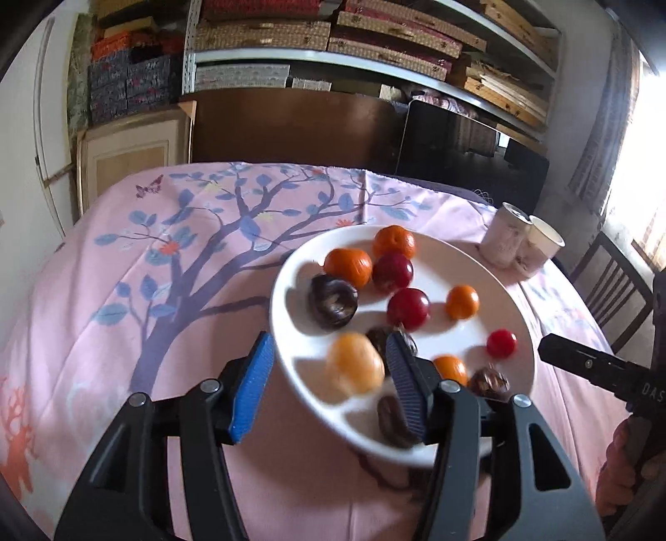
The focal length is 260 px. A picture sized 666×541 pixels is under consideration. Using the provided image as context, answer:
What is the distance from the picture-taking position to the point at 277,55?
71.1 centimetres

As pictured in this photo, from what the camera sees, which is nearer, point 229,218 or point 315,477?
point 315,477

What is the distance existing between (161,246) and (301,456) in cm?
26.6

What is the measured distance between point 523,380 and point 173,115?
1201mm

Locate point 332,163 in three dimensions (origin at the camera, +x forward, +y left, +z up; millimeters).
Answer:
(1019, -13, 468)

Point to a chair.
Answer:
[615,291]

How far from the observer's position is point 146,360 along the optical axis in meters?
0.160

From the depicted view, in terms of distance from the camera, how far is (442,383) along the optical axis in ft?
0.240

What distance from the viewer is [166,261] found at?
9.56 inches

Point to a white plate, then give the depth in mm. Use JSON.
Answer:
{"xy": [424, 246], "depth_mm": 296}

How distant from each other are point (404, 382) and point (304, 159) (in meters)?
1.049

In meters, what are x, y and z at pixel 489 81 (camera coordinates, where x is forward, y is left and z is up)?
(0.761, -0.753, 0.904)

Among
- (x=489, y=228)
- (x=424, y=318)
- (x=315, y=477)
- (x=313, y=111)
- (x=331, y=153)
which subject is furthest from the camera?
(x=331, y=153)

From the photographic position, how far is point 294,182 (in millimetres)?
411

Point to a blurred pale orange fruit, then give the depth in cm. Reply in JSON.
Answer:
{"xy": [354, 368], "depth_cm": 15.0}

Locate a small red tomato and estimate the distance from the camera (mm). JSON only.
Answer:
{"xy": [502, 343], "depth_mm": 191}

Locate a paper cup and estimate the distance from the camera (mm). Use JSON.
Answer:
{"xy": [541, 246], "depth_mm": 290}

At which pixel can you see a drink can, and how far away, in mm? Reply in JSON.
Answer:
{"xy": [504, 234], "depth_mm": 309}

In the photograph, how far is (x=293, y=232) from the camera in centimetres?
32.0

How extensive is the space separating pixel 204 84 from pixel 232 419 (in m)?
1.176

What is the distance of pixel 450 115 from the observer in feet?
2.726

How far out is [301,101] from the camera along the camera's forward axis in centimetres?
83.8

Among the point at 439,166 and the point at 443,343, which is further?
the point at 439,166
